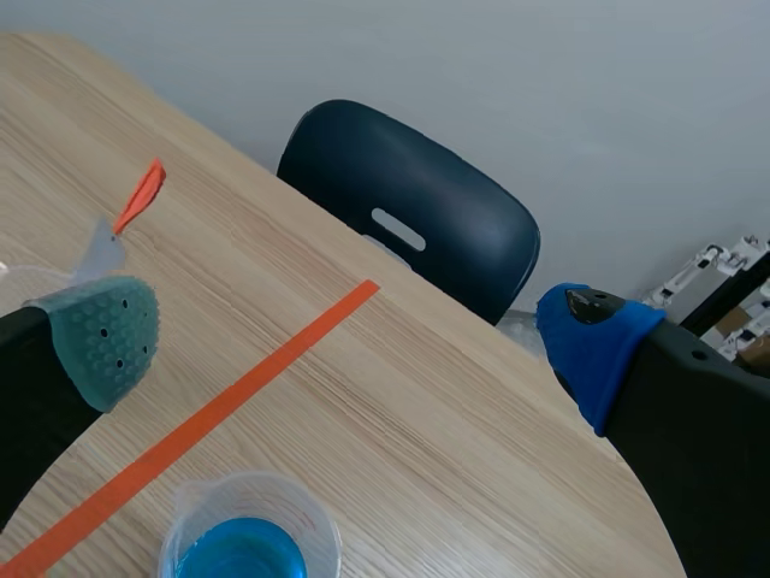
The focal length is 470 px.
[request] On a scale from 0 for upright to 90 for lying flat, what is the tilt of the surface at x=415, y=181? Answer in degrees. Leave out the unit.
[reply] 23
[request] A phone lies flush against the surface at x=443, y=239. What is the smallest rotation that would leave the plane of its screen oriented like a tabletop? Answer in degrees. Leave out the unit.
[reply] 79
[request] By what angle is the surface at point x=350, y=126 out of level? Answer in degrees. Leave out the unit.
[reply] 51
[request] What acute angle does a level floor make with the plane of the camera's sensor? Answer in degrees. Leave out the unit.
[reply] 50
